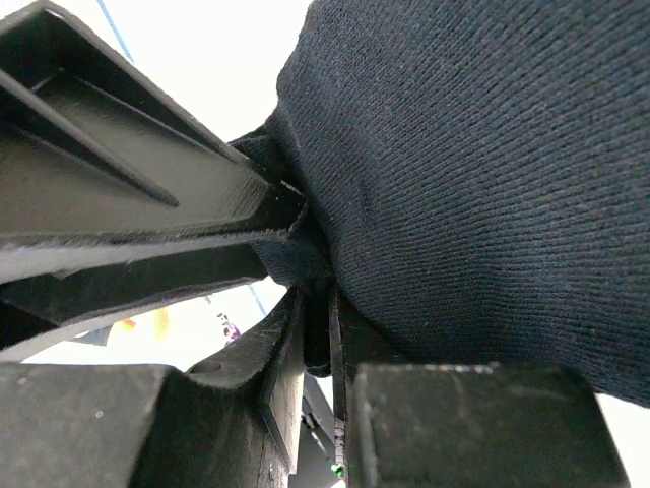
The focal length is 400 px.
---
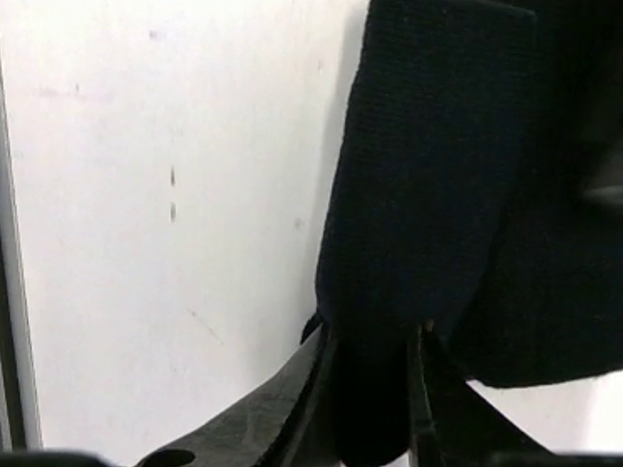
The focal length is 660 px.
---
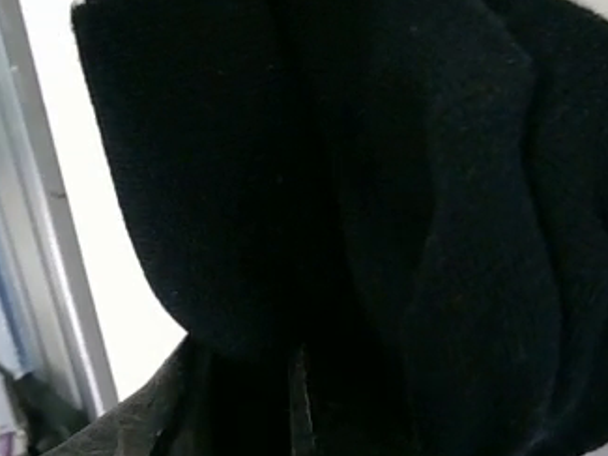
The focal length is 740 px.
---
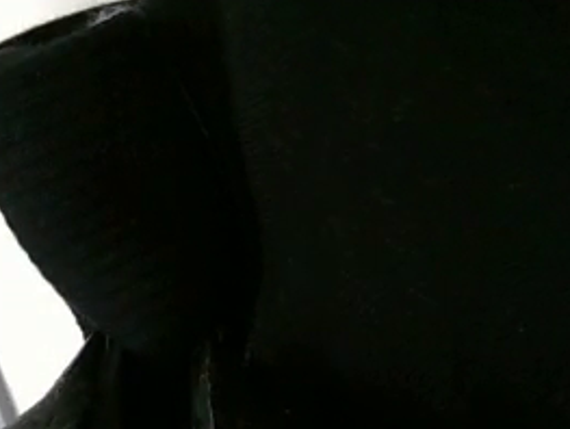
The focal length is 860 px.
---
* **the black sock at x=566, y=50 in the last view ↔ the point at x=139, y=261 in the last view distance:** 2.6 in
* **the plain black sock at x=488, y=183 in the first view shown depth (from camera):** 2.6 in
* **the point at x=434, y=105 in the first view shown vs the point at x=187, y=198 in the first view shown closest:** the point at x=434, y=105 in the first view shown
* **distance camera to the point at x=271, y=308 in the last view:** 5.3 in
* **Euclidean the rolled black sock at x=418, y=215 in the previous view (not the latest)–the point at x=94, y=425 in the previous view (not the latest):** 2.1 in
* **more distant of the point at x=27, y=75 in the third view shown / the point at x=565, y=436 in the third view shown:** the point at x=27, y=75 in the third view shown
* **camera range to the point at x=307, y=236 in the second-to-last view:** 4.8 in
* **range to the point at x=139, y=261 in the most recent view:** 5.0 in
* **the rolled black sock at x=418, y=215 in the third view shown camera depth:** 4.3 in
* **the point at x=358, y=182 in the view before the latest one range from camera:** 4.6 in
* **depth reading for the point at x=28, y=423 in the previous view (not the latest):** 12.1 in
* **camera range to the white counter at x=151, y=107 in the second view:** 5.6 in
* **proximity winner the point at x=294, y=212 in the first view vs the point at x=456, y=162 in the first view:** the point at x=456, y=162 in the first view
